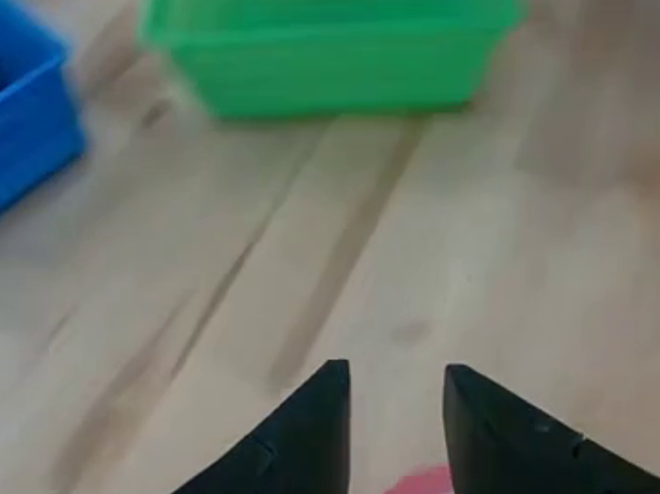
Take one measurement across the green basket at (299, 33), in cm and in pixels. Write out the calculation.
Actual span ≈ 14.3 cm
Edge pixels: (142, 35), (502, 35)
Span in pixels = 502 - 142 = 360 px
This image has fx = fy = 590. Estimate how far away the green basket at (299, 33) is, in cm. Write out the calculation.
Distance from the camera = focal length * actual span / span in pixels = 590 * 14.3 / 360 = 23.4 cm
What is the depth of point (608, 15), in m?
0.310
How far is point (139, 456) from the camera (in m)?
0.213
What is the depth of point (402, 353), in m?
0.227
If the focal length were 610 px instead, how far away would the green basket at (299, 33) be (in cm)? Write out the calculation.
Distance from the camera = focal length * actual span / span in pixels = 610 * 14.3 / 360 = 24.2 cm
